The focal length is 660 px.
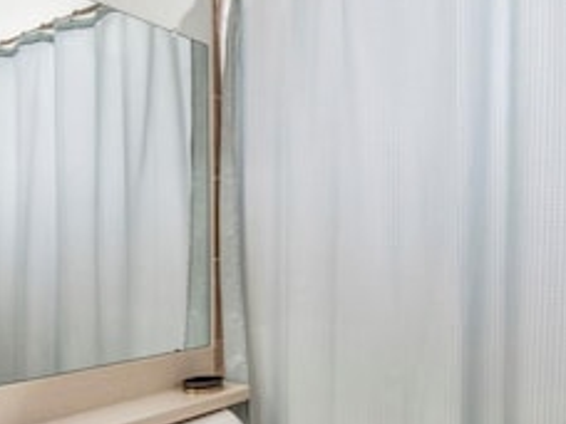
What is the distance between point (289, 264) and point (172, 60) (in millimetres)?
646

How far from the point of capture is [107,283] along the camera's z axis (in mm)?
1638

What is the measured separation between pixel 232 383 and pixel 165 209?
53 cm

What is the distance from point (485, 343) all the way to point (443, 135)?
51 centimetres

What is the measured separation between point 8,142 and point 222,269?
28.8 inches

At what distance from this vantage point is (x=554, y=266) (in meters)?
1.51

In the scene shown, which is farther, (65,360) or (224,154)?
(224,154)

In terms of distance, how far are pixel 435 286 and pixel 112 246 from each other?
2.67ft

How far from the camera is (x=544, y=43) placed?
1550mm

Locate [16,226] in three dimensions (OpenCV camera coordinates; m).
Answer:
(-0.60, 0.04, 1.43)

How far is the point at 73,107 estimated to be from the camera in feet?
5.20

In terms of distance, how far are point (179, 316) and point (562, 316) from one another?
96cm

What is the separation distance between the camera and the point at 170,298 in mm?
1794

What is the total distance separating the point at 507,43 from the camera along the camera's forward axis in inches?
63.2

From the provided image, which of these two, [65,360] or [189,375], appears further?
[189,375]

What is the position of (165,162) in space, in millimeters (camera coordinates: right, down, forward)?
(-331, -131, 1810)

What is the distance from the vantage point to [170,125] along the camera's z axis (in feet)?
5.99

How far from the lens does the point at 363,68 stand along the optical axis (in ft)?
5.79

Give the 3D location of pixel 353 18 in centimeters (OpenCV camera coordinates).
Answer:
(17, -50, 179)

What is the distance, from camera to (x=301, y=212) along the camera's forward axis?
5.98 feet

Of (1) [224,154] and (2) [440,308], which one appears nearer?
(2) [440,308]
